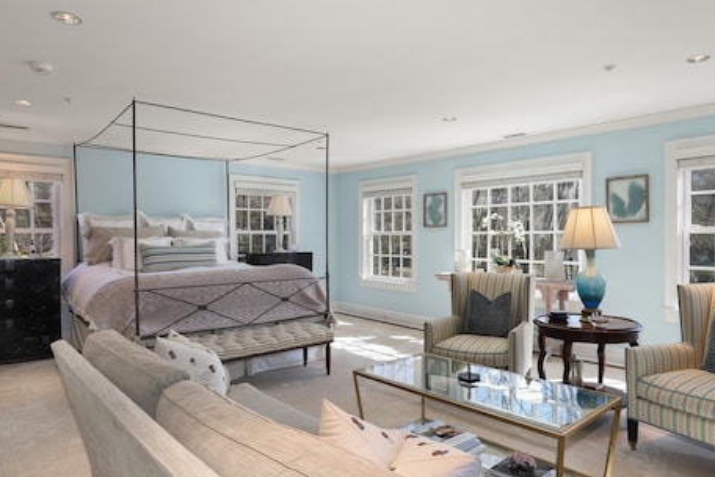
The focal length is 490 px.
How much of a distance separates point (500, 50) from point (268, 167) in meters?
4.65

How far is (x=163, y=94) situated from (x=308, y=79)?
1205 millimetres

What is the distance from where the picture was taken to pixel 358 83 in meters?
3.53

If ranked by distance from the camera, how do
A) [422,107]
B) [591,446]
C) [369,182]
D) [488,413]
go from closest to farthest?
1. [488,413]
2. [591,446]
3. [422,107]
4. [369,182]

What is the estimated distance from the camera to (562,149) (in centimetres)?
513

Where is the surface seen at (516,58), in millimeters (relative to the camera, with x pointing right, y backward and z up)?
(995, -3025, 1123)

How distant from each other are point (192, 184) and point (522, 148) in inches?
161

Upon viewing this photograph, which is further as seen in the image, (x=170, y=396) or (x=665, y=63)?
(x=665, y=63)

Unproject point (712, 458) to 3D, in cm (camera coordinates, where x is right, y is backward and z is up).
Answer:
(201, -276, -124)

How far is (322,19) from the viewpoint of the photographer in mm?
2476

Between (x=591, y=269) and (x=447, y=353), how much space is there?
121 cm

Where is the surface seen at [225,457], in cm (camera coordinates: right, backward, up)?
(-27, -100, -45)

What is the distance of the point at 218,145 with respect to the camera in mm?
5848

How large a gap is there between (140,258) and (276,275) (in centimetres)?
138

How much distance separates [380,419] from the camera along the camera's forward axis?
330 cm

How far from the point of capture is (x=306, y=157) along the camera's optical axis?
22.4 feet

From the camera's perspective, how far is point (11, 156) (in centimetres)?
503

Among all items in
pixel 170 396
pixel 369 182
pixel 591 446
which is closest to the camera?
pixel 170 396

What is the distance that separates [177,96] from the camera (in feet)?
12.5

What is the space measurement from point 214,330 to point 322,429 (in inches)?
117

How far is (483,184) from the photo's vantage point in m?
5.89

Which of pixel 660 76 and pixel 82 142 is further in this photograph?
pixel 82 142
